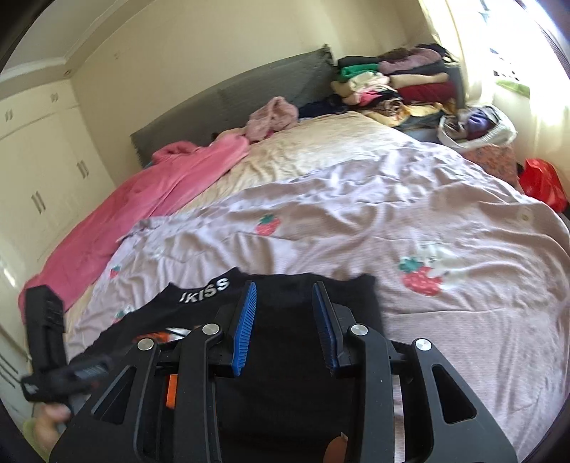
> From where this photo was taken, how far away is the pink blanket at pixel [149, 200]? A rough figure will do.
Close to 807 millimetres.
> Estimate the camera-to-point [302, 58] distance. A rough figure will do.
I'd say 1494 millimetres.
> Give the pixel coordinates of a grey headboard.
[227, 103]
